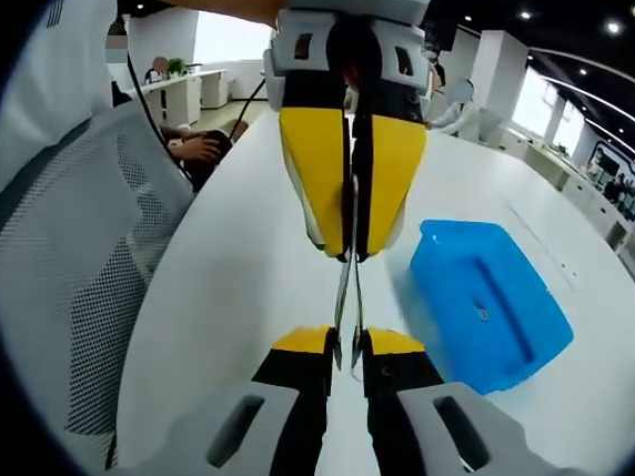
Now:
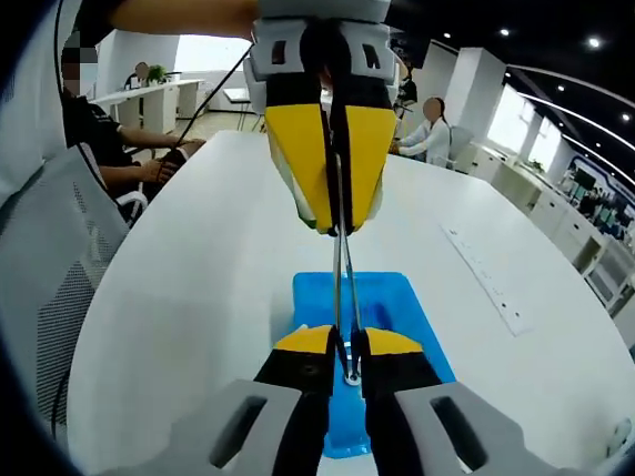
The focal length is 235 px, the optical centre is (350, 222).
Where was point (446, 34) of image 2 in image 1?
[467, 17]
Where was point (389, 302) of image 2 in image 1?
[488, 254]
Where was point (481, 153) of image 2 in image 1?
[508, 136]
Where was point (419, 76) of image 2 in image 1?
[446, 58]
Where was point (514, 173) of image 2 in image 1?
[542, 156]
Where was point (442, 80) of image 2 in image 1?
[468, 62]
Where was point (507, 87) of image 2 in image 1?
[530, 69]
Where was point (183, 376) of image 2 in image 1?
hidden
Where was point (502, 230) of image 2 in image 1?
[547, 204]
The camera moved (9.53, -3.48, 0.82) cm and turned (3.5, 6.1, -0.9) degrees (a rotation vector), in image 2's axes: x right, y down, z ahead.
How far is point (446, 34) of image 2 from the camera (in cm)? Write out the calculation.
Same point in image 1: (467, 17)
Lens distortion: too large to triangulate
Depth by eye ≈ 300.3 cm
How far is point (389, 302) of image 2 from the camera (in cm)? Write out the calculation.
Same point in image 1: (488, 254)
Lens distortion: too large to triangulate
Depth by eye ≈ 25.9 cm
